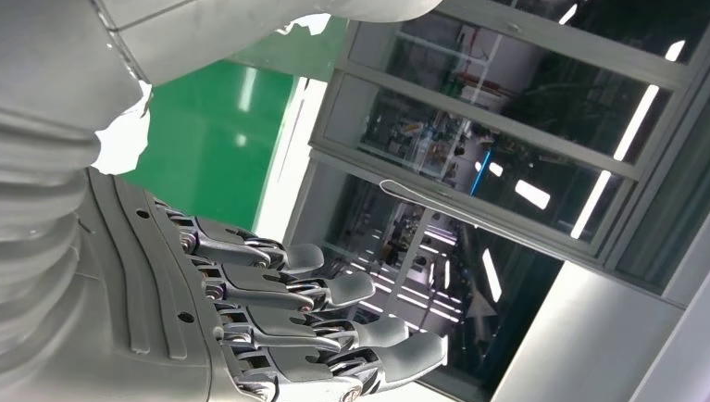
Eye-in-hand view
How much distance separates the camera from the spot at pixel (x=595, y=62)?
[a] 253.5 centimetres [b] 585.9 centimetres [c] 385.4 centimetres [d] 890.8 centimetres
a
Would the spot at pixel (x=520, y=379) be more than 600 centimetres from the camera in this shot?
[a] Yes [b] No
b
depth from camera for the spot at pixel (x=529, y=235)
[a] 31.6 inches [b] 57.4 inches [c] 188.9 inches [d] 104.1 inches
d
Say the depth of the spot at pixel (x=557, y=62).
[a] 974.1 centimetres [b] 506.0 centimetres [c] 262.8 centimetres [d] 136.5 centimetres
c
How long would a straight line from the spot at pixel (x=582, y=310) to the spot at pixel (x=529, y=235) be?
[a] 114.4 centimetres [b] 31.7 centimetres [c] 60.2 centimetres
c
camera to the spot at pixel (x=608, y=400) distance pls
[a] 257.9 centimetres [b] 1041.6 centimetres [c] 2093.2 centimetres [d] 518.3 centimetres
a
